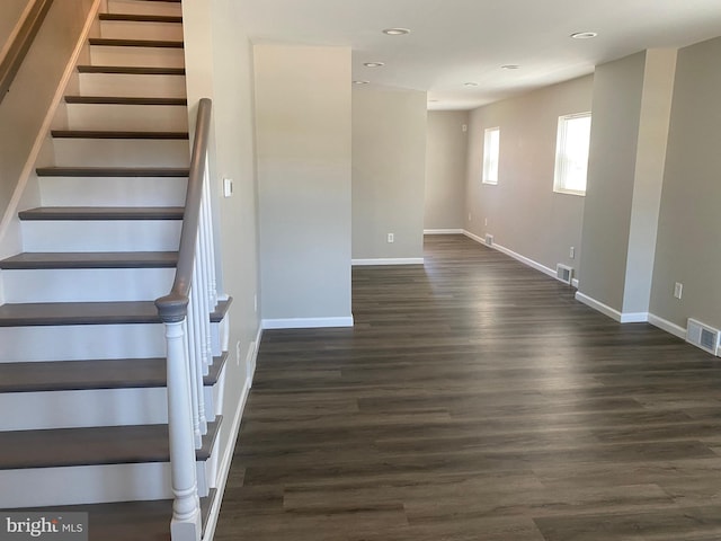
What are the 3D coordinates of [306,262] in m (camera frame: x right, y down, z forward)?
(-0.48, -0.08, 4.56)

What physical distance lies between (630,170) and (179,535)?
14.7ft

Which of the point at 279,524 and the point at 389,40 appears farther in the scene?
the point at 389,40

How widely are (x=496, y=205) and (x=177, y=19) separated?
5.97 metres

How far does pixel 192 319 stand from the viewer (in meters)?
1.85

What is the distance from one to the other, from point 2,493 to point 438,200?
9.05m

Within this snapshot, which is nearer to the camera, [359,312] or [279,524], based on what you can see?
[279,524]

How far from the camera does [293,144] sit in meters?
4.35

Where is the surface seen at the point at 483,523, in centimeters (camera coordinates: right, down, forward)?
(51, 104, 212)

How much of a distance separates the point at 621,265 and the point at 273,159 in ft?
10.7

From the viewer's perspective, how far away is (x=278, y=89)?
4.25 metres

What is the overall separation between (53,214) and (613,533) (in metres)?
2.87

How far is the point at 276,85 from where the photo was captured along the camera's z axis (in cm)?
423

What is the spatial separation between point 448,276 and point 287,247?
2.88 metres

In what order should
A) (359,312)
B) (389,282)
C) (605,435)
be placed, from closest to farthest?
(605,435) → (359,312) → (389,282)

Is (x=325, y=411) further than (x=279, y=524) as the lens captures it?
Yes

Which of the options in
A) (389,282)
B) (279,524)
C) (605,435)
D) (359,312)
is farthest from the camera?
(389,282)

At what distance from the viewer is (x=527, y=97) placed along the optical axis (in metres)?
7.23

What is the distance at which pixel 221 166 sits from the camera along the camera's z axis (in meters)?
2.45

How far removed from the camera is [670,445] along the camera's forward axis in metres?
2.70

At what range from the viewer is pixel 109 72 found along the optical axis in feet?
11.1

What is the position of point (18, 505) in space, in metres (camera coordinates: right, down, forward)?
(-1.28, 0.88, 1.92)

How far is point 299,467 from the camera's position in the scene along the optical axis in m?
2.50
